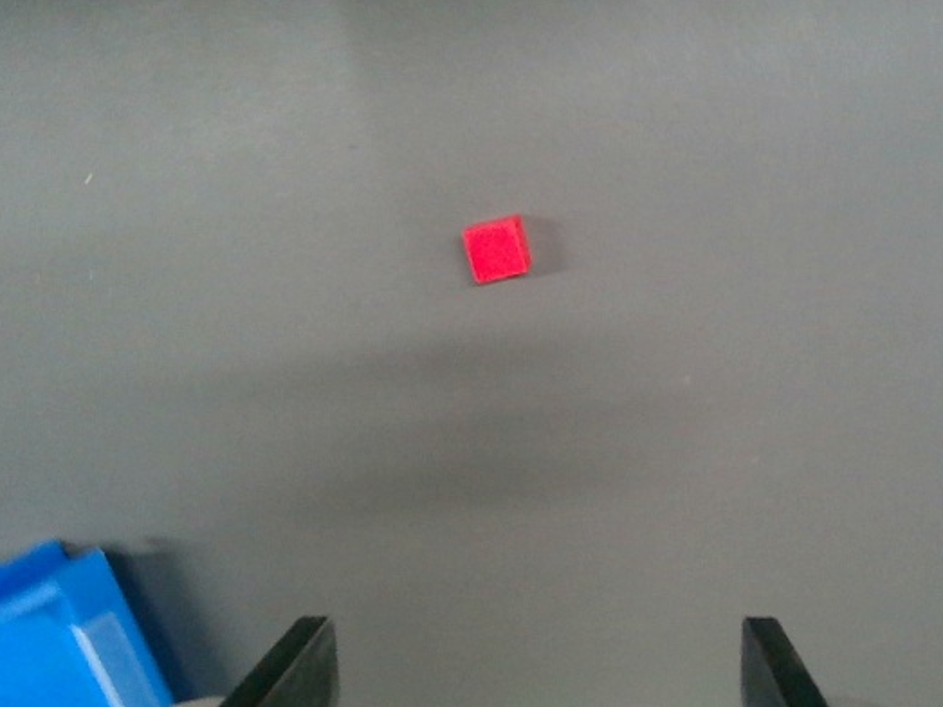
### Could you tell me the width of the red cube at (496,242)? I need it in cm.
4.1 cm or so.

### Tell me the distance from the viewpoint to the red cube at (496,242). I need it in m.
I'd estimate 0.462 m.

